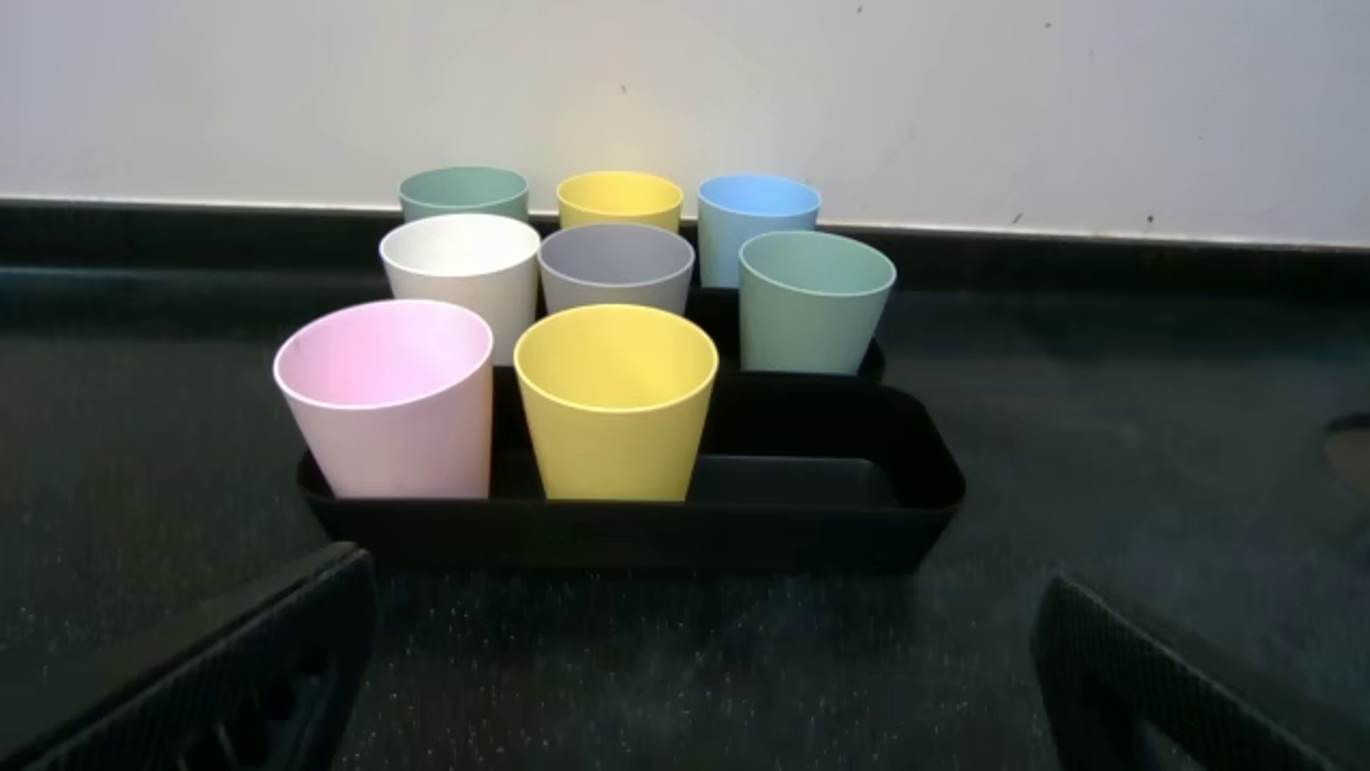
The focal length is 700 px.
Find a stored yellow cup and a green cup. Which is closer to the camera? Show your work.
Stored yellow cup: at (615, 363), depth: about 29.1 cm
Green cup: at (820, 268), depth: about 36.2 cm
Compare the depths: 29.1 < 36.2
Answer: stored yellow cup
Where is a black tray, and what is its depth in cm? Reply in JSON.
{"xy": [829, 485], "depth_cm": 33.4}
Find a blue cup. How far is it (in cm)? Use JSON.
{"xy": [767, 195], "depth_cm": 43.8}
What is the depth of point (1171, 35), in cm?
43.7
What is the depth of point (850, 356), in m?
0.334
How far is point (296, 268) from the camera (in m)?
0.474
